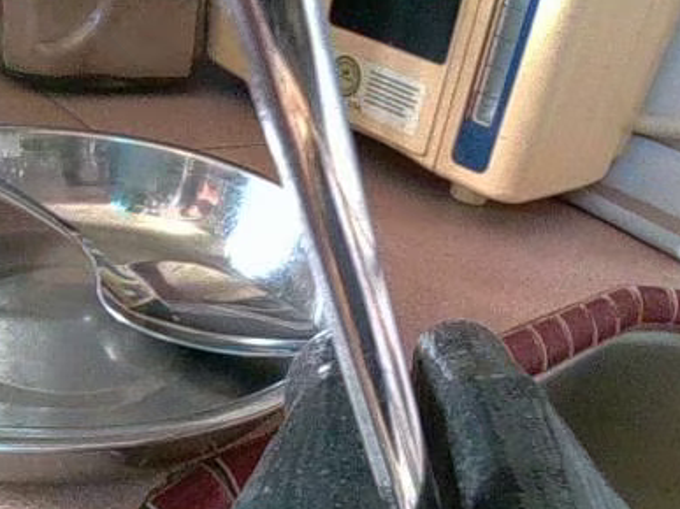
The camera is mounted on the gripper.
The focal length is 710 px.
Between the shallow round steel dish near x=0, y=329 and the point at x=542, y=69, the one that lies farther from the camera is the point at x=542, y=69.
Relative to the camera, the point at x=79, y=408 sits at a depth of 7 inches.
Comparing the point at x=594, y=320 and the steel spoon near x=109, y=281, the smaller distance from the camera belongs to the steel spoon near x=109, y=281.
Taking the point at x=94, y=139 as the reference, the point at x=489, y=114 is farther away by 2 inches.
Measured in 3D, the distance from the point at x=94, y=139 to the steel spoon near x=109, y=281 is 3 inches.
